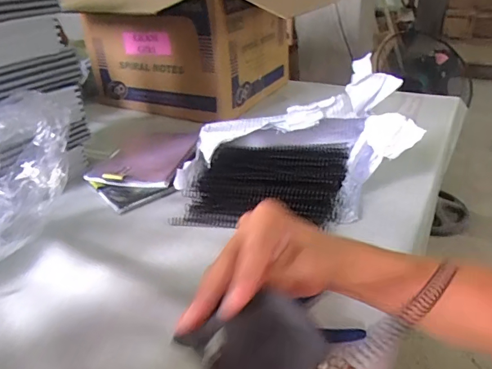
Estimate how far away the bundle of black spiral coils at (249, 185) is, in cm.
64.2
